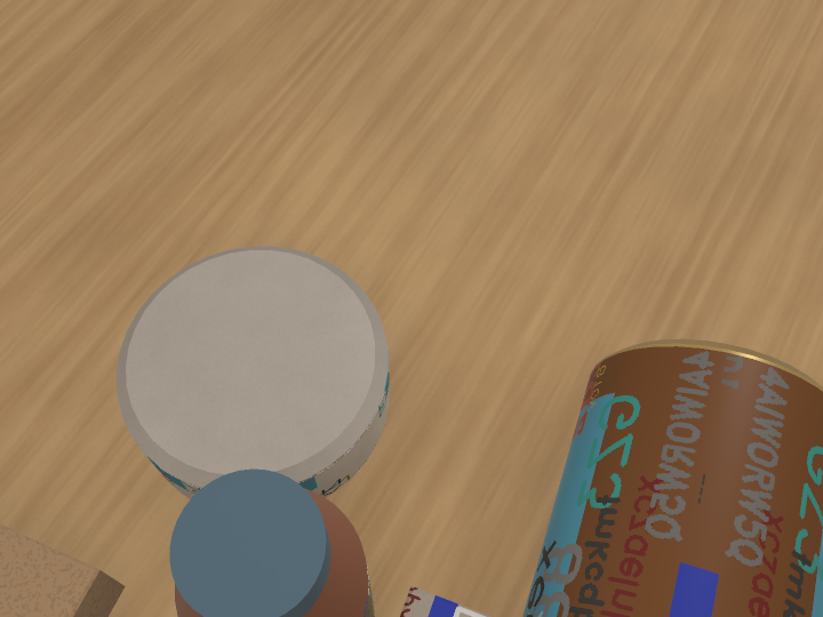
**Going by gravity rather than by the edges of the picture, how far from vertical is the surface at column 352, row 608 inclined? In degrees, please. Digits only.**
22

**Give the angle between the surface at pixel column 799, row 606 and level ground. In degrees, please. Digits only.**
34

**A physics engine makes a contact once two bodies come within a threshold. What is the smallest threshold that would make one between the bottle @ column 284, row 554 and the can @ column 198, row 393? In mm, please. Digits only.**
12

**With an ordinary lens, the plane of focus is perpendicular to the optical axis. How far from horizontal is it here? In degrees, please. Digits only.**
28

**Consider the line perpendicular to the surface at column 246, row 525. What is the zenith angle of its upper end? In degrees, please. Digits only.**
0

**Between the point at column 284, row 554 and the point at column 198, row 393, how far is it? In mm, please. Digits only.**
105

